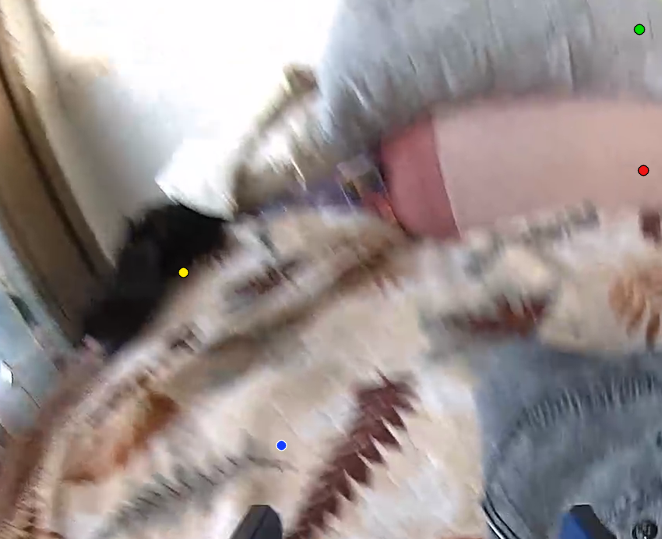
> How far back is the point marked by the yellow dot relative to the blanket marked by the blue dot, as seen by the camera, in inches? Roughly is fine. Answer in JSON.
{"estimate_in": 17}
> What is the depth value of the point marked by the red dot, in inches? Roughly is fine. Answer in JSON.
{"estimate_in": 22}
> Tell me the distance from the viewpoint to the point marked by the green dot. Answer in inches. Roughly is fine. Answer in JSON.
{"estimate_in": 20}
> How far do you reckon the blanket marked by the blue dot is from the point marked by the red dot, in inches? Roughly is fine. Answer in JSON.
{"estimate_in": 23}
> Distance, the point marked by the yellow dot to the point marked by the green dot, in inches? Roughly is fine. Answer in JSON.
{"estimate_in": 31}
